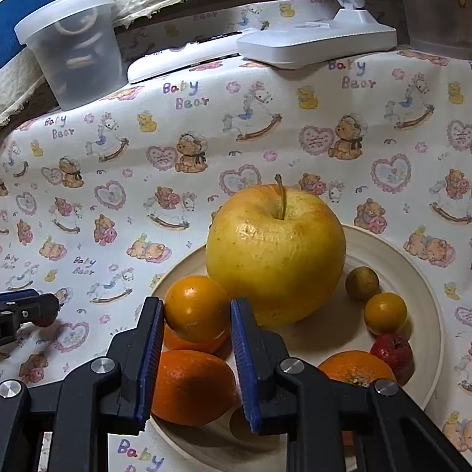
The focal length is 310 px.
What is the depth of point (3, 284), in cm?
32.1
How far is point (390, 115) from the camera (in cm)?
20.1
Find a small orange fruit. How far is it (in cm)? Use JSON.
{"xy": [197, 307], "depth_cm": 11.2}
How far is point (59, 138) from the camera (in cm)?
28.1
